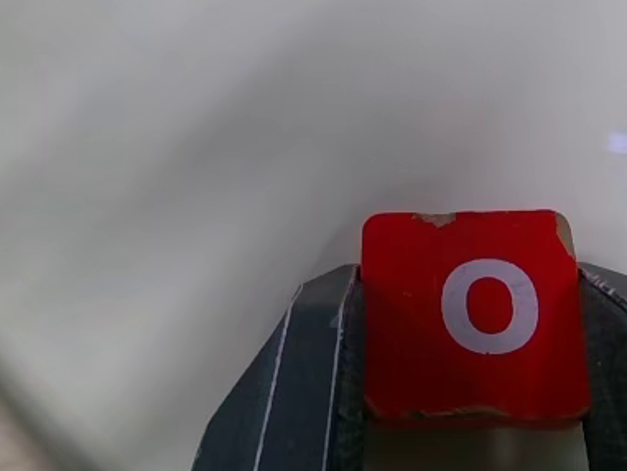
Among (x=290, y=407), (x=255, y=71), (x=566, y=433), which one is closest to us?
(x=290, y=407)

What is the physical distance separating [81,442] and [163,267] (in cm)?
3.1

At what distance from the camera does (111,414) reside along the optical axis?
10.2cm

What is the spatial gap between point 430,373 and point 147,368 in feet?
0.150

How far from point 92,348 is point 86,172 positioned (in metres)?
0.035

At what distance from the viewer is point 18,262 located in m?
0.116

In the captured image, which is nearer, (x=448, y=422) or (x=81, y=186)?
(x=448, y=422)

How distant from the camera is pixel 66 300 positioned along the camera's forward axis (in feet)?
0.368

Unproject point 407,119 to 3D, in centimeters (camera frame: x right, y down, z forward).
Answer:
(1.8, -2.2, 12.4)

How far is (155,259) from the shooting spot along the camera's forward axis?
11.5cm

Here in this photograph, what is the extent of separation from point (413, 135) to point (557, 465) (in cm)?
6.3

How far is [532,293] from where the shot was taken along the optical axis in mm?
93

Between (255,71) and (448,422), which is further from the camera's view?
(255,71)

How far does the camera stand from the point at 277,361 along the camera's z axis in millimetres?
74

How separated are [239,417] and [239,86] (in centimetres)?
7.9

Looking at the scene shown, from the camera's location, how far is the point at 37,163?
0.413ft

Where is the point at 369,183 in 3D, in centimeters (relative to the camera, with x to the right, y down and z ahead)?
(1.0, -0.9, 11.8)

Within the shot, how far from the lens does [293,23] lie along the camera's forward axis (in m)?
0.137

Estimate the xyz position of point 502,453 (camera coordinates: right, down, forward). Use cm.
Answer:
(2.8, 3.3, 9.5)

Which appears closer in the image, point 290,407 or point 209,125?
point 290,407

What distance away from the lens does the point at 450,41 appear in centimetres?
13.2

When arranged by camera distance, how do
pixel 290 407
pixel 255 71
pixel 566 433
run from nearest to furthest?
1. pixel 290 407
2. pixel 566 433
3. pixel 255 71
